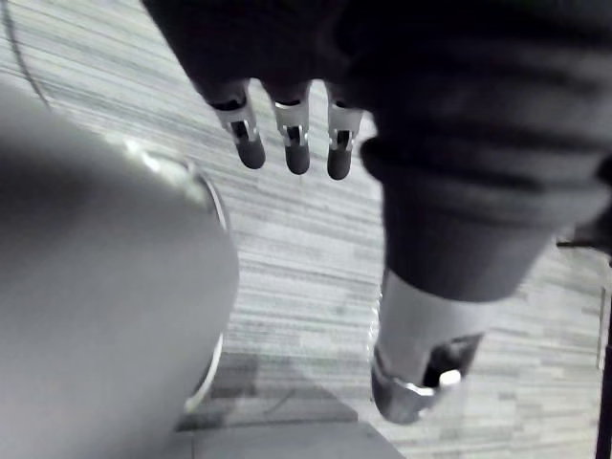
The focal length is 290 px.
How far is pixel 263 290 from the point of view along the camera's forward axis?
563mm

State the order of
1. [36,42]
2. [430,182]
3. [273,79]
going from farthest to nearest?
[36,42] → [273,79] → [430,182]

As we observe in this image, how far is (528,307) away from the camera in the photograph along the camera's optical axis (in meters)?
0.912

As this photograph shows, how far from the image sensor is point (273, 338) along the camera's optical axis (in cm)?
56.4

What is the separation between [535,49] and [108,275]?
0.135 metres

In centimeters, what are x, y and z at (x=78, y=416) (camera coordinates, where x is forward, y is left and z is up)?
(10.6, 8.7, -6.5)

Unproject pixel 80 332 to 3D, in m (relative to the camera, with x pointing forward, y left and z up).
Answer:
(0.102, 0.082, -0.033)

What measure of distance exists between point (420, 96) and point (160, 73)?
1.997ft

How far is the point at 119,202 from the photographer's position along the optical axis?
0.116 m

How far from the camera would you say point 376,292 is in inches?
26.55

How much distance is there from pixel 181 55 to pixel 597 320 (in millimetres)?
1532

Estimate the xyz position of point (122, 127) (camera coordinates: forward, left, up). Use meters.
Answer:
(0.484, 0.319, 0.185)

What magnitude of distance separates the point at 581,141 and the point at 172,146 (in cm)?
57.1

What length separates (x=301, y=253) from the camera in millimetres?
602

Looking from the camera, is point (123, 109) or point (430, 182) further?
point (123, 109)

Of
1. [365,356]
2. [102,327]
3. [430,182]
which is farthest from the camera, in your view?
[365,356]

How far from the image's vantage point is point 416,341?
0.284 ft

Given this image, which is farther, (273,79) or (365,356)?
(365,356)

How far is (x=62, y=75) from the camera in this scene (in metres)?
0.454

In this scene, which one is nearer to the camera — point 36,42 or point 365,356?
point 36,42

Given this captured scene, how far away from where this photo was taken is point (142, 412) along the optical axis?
0.134m

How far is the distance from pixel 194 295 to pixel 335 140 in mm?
113

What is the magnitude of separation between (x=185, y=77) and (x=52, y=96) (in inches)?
8.02
